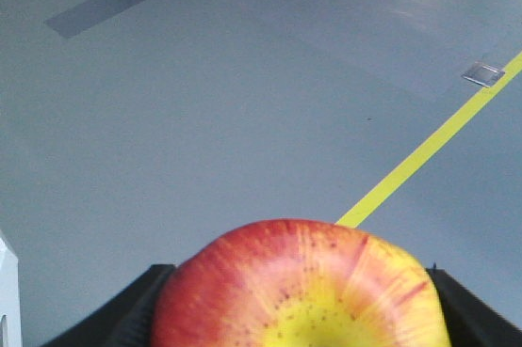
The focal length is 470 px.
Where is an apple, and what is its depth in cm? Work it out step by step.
Location: (298, 322)
Endpoints: (154, 322), (444, 322)
Size in pixels = 444 - 154 = 290 px
True size ≈ 6.0 cm
Distance = focal length * true size / size in pixels = 470 * 6.0 / 290 = 9.7 cm
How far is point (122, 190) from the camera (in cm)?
150.3
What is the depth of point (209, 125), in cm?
166.8
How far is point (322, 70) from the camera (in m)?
1.815
